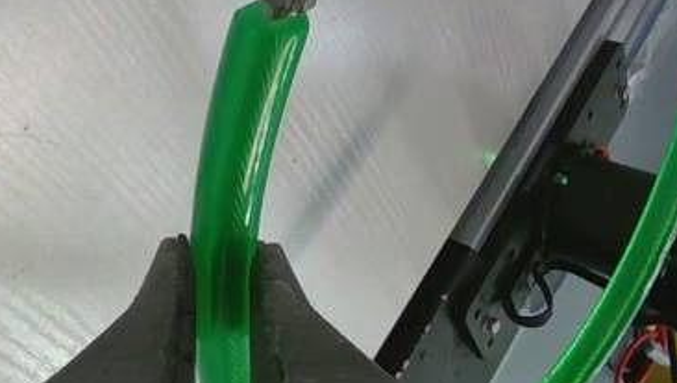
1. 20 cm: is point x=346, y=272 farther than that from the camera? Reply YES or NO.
YES.
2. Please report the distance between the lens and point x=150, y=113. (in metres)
0.22
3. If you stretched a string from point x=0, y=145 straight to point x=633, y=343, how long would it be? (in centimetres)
64
